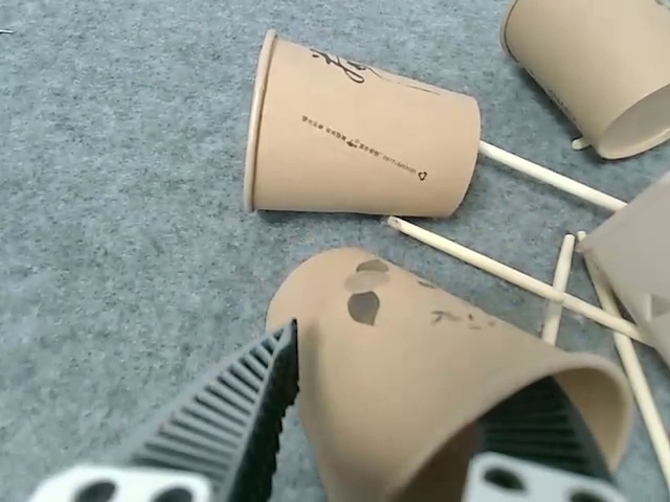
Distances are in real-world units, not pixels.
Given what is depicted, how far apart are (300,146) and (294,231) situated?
0.181ft

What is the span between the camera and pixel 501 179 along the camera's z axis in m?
0.239

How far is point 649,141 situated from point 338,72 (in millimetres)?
170

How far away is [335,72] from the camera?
176mm

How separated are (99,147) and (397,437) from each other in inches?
8.50

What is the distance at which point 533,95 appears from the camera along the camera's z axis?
0.892 ft

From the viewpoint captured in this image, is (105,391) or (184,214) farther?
(184,214)

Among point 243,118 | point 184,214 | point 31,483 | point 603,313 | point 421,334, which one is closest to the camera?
point 421,334

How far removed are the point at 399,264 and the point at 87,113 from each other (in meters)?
0.185

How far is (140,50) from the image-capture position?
0.929 feet

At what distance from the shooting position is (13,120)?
0.249 metres

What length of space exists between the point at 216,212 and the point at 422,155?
101 millimetres

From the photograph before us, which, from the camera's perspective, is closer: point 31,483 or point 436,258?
point 31,483

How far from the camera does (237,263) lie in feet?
0.687

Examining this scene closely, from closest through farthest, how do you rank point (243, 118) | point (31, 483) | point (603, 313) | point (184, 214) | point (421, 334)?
point (421, 334), point (31, 483), point (603, 313), point (184, 214), point (243, 118)

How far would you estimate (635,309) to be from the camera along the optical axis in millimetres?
187

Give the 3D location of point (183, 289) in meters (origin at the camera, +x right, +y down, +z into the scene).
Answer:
(-0.064, 0.016, 0.202)

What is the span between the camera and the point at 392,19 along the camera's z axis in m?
0.307

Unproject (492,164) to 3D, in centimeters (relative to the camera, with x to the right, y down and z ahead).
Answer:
(8.2, -4.5, 24.4)

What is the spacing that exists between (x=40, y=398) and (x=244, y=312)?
8.1cm

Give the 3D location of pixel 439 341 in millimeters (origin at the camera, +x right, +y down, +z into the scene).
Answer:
(24, 20, 108)

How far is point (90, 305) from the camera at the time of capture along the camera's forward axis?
19.7cm

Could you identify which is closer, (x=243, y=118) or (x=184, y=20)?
(x=243, y=118)
